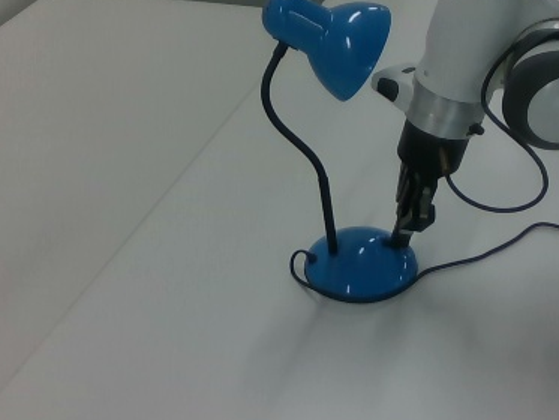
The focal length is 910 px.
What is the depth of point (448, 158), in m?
1.000
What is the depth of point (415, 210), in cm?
102.2
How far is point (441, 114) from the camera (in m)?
0.959
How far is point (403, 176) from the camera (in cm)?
106.7
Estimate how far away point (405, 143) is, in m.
1.014
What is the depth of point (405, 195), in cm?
105.4
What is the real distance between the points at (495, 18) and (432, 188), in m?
0.212
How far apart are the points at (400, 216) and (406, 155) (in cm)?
9.3
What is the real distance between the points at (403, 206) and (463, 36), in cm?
23.4
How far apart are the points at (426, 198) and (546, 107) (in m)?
0.216
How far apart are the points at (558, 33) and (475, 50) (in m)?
0.080
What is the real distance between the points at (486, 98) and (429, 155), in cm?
8.7
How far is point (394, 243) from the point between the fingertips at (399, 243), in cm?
1.2
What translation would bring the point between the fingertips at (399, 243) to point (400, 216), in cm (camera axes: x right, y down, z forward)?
-0.3, -3.3, -4.3
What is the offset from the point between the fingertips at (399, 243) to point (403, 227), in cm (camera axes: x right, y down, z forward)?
-0.2, -2.1, -6.4
